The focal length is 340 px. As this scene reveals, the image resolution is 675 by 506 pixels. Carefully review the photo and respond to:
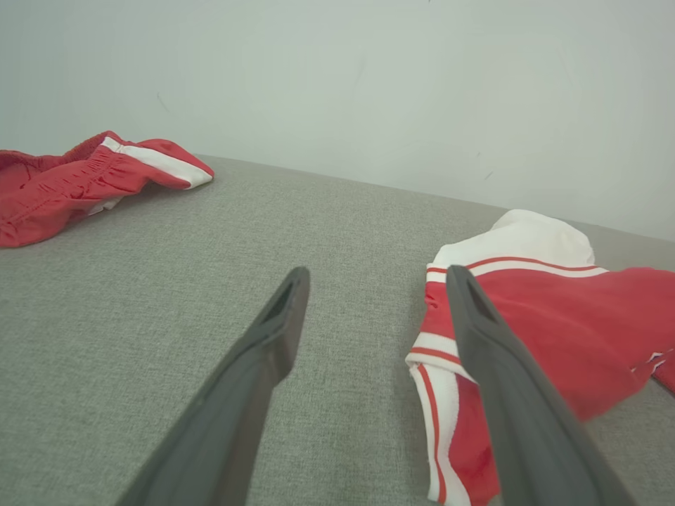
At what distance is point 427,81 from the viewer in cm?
56.9

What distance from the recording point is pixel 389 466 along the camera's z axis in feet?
0.556

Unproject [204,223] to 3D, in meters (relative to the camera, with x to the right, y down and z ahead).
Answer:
(-0.120, -0.027, 0.326)

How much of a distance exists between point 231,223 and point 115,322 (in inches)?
5.22

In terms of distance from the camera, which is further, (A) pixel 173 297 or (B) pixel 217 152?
(B) pixel 217 152

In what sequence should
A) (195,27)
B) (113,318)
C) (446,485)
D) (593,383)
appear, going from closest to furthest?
(446,485) → (593,383) → (113,318) → (195,27)

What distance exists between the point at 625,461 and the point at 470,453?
113 mm

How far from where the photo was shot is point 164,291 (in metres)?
0.249

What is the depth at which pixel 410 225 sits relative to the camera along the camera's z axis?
36.5 centimetres

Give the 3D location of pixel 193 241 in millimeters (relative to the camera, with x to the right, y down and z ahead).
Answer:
(-121, -9, 300)

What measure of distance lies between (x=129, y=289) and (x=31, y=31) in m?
0.634

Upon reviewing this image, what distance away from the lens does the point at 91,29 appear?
0.582 m

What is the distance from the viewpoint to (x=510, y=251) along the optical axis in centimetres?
24.6

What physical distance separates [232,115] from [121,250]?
42.0 cm

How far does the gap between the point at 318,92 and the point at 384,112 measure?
11.6cm

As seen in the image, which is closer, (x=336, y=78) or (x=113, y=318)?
(x=113, y=318)

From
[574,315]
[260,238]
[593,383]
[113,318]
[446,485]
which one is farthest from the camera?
[260,238]

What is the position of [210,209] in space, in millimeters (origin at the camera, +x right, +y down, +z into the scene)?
(-123, -42, 348)

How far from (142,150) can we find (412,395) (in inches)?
13.19

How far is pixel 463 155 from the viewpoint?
0.621 metres

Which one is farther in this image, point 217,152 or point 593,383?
point 217,152

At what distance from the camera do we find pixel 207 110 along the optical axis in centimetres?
62.8

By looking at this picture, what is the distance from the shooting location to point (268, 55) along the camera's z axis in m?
0.577
